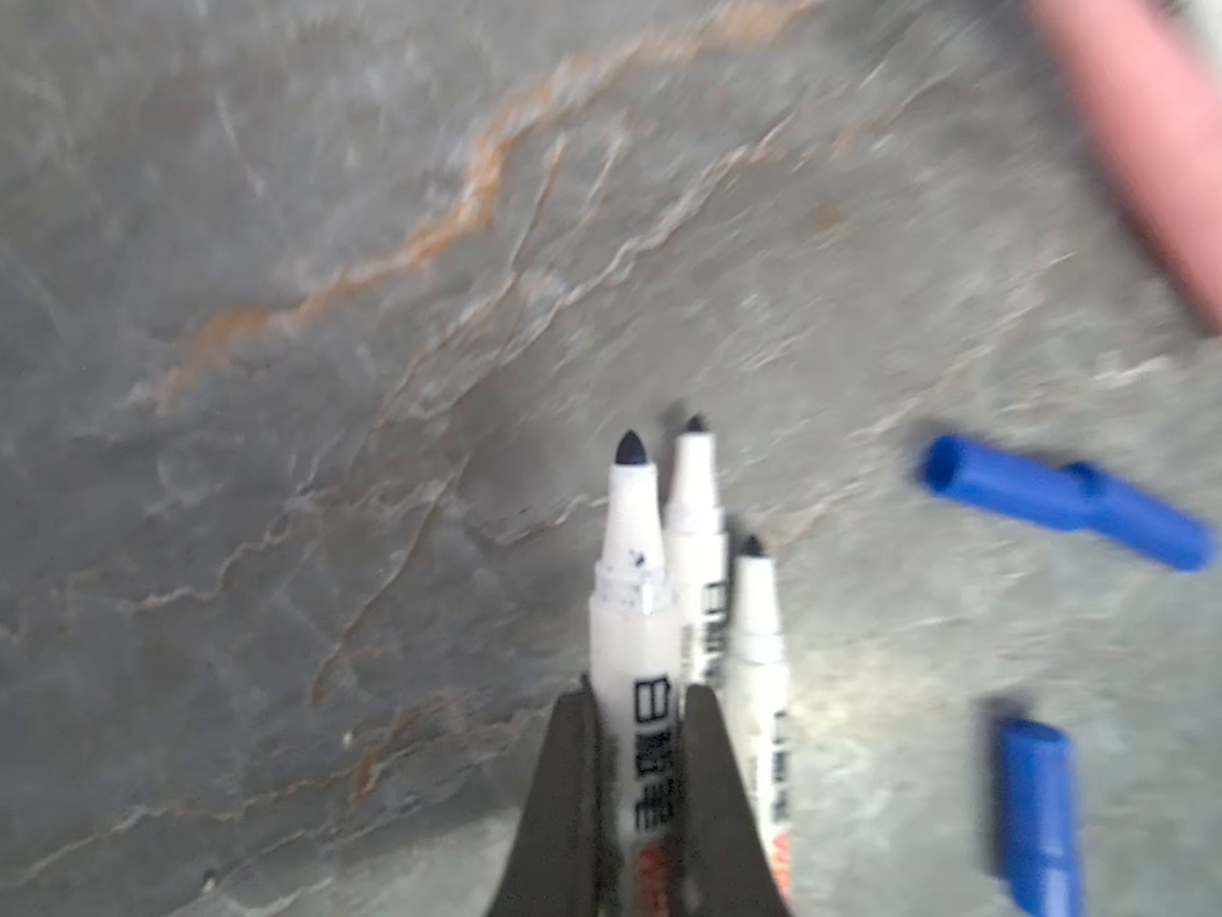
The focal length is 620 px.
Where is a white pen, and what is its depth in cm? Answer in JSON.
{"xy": [637, 665], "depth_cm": 8.6}
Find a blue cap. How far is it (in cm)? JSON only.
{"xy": [1039, 802], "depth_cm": 13.3}
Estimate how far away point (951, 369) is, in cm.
15.1
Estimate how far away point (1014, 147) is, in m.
0.159
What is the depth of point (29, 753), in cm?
11.5
